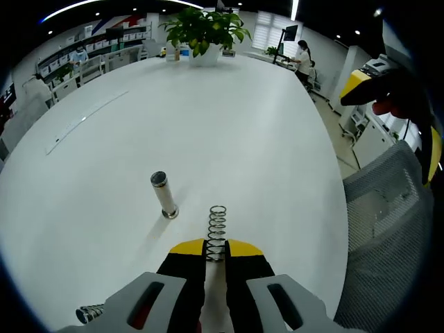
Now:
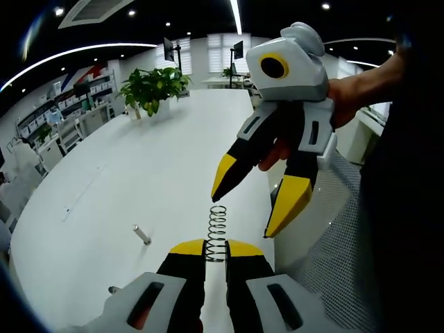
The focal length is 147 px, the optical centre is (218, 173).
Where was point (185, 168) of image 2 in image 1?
[242, 114]
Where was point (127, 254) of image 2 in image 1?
[123, 228]
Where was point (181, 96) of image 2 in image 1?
[225, 54]
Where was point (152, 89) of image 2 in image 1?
[205, 31]
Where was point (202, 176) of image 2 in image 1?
[268, 131]
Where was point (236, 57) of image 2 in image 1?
[286, 38]
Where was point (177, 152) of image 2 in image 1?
[229, 95]
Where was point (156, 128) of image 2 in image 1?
[198, 70]
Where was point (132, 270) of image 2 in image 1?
[128, 263]
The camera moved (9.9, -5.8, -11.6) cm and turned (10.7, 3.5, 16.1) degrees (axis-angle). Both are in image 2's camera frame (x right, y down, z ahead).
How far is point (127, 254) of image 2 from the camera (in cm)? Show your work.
In image 1: (123, 228)
Lens distortion: too large to triangulate
Estimated depth ~ 21.3 cm
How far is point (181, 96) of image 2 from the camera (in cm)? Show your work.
In image 1: (225, 54)
Lens distortion: too large to triangulate
Estimated depth ~ 126.9 cm
